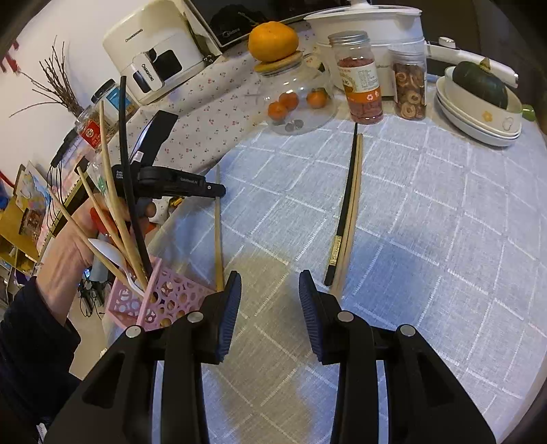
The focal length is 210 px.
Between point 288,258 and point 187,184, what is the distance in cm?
14.6

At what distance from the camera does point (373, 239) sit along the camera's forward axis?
198 mm

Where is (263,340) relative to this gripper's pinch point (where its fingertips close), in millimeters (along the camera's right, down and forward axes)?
(-7, 79, 62)

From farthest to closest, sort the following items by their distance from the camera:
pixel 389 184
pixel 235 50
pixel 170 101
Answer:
pixel 170 101 > pixel 235 50 > pixel 389 184

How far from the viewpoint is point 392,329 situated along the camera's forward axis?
147 mm

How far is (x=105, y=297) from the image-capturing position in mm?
796

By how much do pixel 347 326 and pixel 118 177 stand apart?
230 millimetres

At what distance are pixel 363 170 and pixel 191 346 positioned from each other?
0.258 metres

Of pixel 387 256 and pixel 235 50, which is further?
pixel 235 50

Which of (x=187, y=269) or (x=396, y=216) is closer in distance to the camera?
(x=396, y=216)

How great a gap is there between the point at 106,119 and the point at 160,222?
418 mm

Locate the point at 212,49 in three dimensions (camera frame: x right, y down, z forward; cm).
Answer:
(-15.5, -48.2, 40.7)

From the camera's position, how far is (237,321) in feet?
0.698

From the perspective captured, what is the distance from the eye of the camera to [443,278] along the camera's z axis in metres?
0.144

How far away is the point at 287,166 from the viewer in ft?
0.996

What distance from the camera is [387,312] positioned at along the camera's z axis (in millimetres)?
157

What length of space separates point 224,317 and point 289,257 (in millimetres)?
152

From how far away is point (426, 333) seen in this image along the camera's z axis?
12.9 centimetres

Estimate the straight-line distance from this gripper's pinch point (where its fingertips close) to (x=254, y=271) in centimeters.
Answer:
11.0

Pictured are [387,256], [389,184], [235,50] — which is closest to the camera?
[387,256]

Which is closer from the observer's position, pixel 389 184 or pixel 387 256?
pixel 387 256

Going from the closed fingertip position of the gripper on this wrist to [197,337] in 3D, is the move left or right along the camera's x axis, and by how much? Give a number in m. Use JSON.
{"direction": "left", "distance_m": 0.029}

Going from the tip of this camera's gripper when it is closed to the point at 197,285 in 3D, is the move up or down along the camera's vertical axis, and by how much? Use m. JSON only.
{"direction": "down", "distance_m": 0.027}

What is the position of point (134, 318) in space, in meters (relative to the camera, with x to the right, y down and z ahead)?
(-0.149, 0.102, 0.182)

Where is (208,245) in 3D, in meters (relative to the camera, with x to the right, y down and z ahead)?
(-0.087, 0.026, 0.287)

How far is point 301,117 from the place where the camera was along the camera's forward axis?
357 millimetres

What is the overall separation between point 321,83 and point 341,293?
349 millimetres
